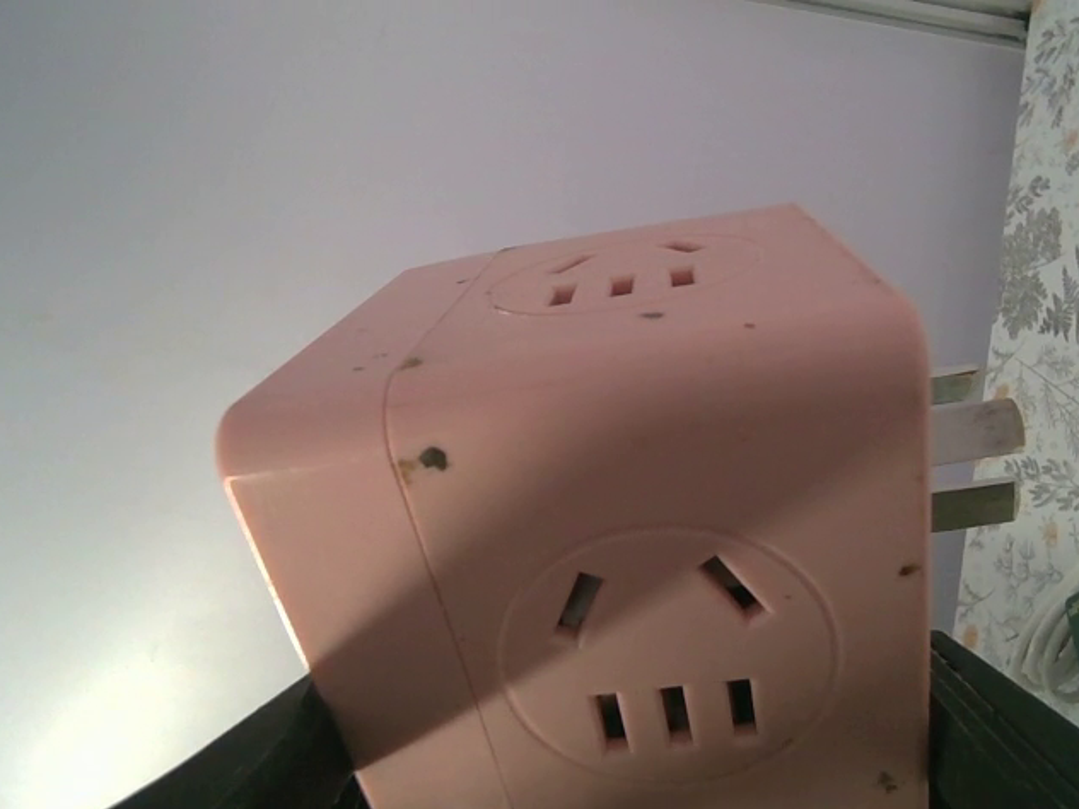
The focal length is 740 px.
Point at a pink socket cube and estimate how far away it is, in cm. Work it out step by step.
Location: (576, 470)
Endpoints: (238, 512), (929, 512)
Apparent size = 929 - 238 = 691 px
Physical size: about 5.8 cm
Distance = focal length * physical size / apparent size = 740 * 5.8 / 691 = 6.2 cm
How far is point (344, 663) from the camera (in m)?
0.069
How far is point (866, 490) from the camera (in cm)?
6.1
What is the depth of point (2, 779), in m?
0.654
